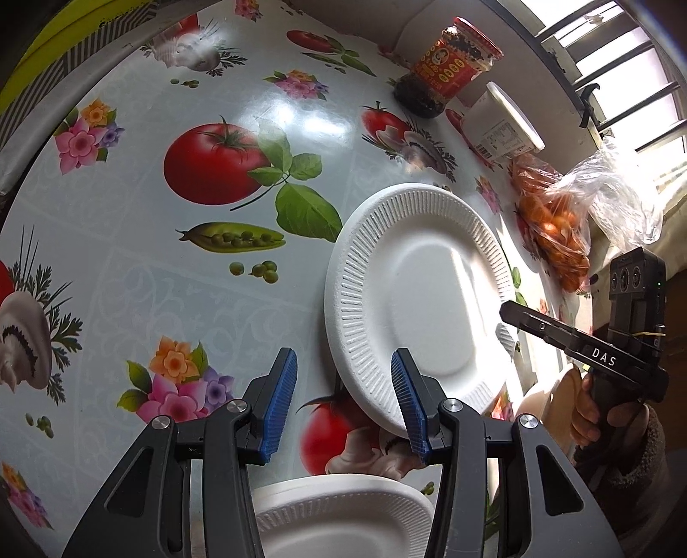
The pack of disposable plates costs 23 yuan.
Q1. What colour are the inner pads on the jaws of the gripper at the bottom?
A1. The inner pads are blue.

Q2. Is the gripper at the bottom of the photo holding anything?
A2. No, its jaws are open and nothing is held between them.

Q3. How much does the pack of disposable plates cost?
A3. The pack of disposable plates costs 23 yuan.

Q4. Give me the range from the camera to the plate at (423, 295).
A4. It's roughly 0.171m from the lens.

Q5. Pixel (206, 126) and pixel (318, 509): which one is nearer to the camera?
A5. Pixel (318, 509), I think.

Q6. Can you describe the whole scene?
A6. A table with a cover printed with vegetables and flowers holds white plates, a jar with a red label, a white tub and a plastic bag of orange fruit. A gripper with open jaws reaches in from the bottom, and a hand holds another black device marked DAS on the right. Light comes in through a barred window at the top right.

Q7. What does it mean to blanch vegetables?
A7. Boil them briefly, then cool them quickly.

Q8. What's farther from the viewpoint: pixel (563, 312) or pixel (147, 123)?
A8. Pixel (563, 312) is the more distant one.

